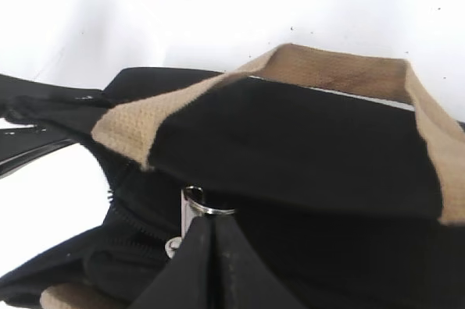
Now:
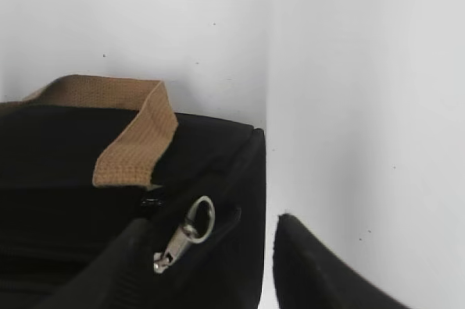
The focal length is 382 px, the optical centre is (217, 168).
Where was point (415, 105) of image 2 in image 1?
out of view
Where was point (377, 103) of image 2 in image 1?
out of view
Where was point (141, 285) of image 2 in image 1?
on the gripper
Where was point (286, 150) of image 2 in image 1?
out of view
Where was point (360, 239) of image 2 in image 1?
out of view
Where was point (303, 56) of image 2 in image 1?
out of view
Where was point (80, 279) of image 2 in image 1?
on the gripper
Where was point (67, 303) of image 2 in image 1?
on the gripper
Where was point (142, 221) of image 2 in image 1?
on the gripper
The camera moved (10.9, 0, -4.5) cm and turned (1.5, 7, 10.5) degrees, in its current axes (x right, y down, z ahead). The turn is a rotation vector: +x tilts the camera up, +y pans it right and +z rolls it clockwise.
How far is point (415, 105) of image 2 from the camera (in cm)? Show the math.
Match in image 1: out of view, so can't triangulate
Depth ≈ 30.9 cm
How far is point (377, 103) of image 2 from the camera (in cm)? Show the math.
Match in image 1: out of view, so can't triangulate
Depth ≈ 31.3 cm
